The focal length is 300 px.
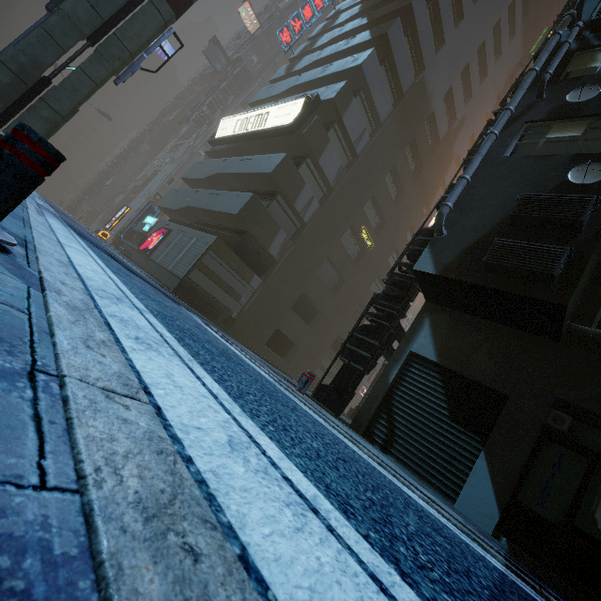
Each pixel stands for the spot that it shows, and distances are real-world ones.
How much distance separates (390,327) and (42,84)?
13947mm

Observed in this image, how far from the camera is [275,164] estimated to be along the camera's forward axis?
1612 cm

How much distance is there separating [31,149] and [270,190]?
17.0m

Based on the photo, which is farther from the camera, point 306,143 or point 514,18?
point 514,18

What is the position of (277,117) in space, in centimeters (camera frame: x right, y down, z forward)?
(-142, -1128, 1856)

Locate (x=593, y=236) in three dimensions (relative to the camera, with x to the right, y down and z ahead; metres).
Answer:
(5.57, -1.22, 5.70)

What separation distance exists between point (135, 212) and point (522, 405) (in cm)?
4096

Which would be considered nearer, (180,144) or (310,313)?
(310,313)

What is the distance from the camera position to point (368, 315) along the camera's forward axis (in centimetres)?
911

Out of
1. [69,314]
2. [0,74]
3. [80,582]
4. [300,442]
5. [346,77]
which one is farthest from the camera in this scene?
[346,77]

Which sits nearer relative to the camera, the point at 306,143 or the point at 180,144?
the point at 306,143

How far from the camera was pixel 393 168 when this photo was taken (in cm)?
2295

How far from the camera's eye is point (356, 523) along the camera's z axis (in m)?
1.33

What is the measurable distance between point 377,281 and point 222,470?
86.9 feet

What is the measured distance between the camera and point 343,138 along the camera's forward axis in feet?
62.7

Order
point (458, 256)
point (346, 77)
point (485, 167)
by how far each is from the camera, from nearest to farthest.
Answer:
1. point (458, 256)
2. point (485, 167)
3. point (346, 77)

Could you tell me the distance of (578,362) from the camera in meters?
6.00

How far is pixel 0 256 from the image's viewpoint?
1493mm

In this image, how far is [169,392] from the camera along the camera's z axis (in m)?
1.37

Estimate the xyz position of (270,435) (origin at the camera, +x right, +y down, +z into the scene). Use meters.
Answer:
(-0.17, 0.80, 1.78)

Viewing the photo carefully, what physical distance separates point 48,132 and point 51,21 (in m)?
3.46

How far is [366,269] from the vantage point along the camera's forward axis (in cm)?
2408

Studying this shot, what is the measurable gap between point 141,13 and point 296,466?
53.8 feet
